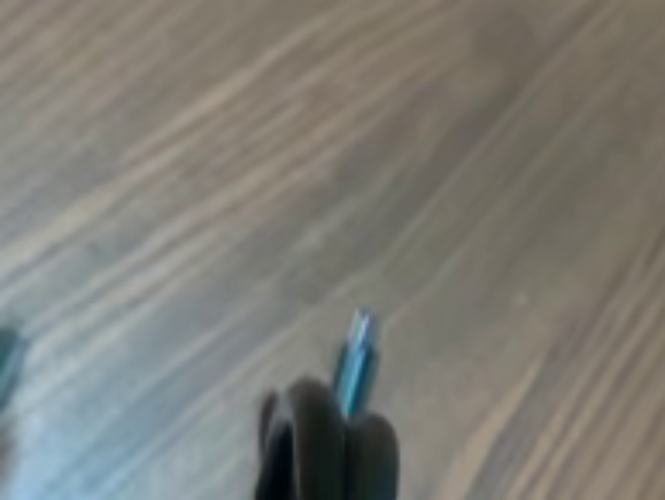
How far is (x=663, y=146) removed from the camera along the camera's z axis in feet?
1.609

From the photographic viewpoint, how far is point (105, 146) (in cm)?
41.7

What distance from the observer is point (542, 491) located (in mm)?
406

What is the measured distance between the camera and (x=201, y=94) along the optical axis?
437mm

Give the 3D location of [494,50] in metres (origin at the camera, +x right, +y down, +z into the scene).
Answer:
(0.071, -0.087, 0.487)

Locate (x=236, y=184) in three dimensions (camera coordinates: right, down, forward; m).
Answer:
(-0.036, -0.025, 0.425)

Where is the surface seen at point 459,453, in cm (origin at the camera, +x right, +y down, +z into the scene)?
(4.6, 7.4, 40.3)

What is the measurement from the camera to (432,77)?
0.471m

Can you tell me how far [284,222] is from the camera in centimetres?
42.4

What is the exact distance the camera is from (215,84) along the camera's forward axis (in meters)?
0.441

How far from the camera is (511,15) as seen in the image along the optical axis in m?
0.499

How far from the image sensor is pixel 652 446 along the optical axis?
42.6 cm

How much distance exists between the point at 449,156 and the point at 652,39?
131mm

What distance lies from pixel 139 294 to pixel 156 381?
0.106ft
